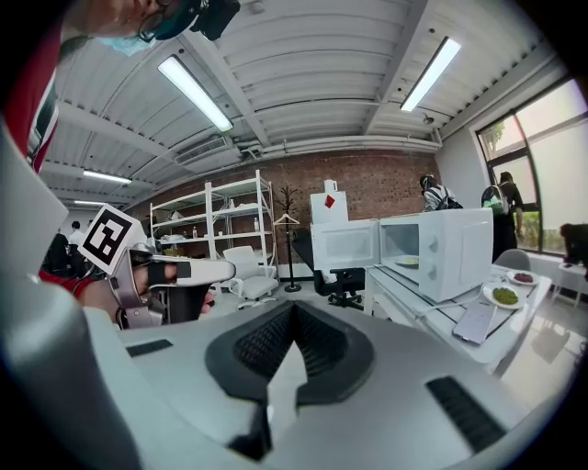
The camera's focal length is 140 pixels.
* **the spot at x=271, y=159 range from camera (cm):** 258.8
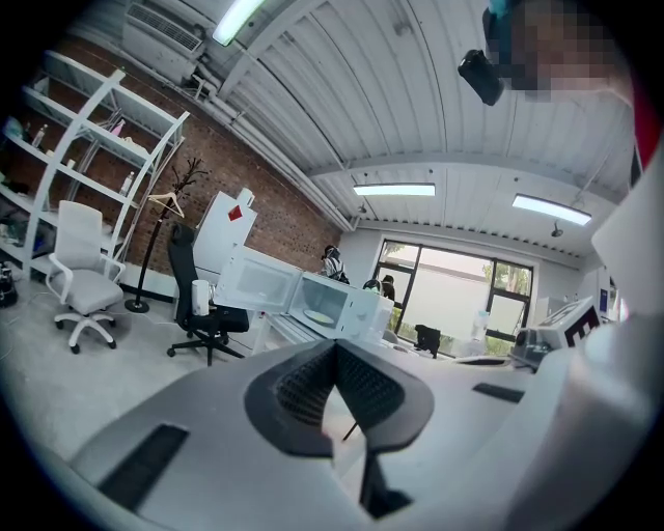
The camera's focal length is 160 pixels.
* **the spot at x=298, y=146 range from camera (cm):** 213.5
